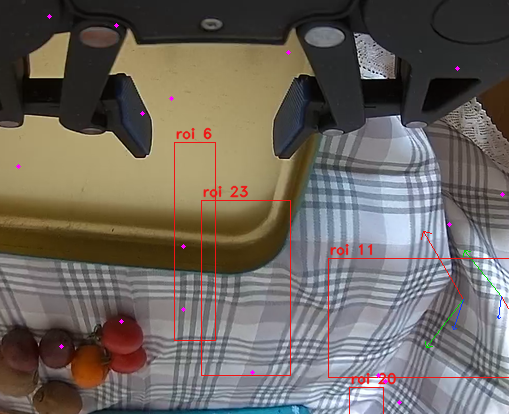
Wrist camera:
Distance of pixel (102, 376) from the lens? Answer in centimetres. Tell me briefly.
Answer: Pixel (102, 376) is at a depth of 30.7 cm.
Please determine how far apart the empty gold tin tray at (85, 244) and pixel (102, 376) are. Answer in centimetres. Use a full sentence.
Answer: Pixel (102, 376) lies at a distance from the empty gold tin tray at (85, 244) of about 13.7 cm.
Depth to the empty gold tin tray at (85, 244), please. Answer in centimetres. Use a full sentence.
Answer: In camera coordinates, the empty gold tin tray at (85, 244) has a depth of 26.2 cm.
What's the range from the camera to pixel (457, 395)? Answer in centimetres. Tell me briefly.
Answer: Measured from the camera, pixel (457, 395) is 32.6 cm away.
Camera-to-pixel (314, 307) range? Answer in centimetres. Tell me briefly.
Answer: The picture puts pixel (314, 307) at a depth of 32.7 cm.
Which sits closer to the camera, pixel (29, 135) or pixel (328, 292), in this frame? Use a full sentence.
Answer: Comparing pixel (29, 135) with pixel (328, 292), the nearer to the camera is pixel (29, 135).
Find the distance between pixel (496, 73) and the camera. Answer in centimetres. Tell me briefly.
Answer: In camera coordinates, pixel (496, 73) has a depth of 6.7 cm.
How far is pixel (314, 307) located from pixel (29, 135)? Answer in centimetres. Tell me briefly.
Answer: Straight-line distance, pixel (314, 307) to pixel (29, 135): 26.7 cm.
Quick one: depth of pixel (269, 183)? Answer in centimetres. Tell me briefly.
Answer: Measured from the camera, pixel (269, 183) is 26.1 cm away.
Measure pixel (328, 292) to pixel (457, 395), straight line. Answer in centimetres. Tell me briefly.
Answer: distance from pixel (328, 292) to pixel (457, 395) is roughly 20.0 cm
